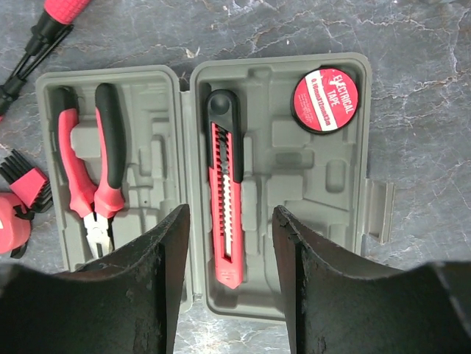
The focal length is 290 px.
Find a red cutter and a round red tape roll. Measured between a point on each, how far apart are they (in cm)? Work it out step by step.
Red cutter: pixel (223, 116), depth ≈ 20.9 cm
Round red tape roll: pixel (324, 102), depth ≈ 19.6 cm
Gap across the image ≈ 7.0 cm
Depth gap = 20.9 − 19.6 = 1.3 cm
Straight-line distance = √(gap across the image² + depth gap²) = √(7.0² + 1.3²) = 7.1 cm
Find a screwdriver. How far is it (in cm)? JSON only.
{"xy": [54, 26], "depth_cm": 22.7}
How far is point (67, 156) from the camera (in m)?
0.235
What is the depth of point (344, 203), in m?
0.219
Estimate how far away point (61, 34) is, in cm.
23.5
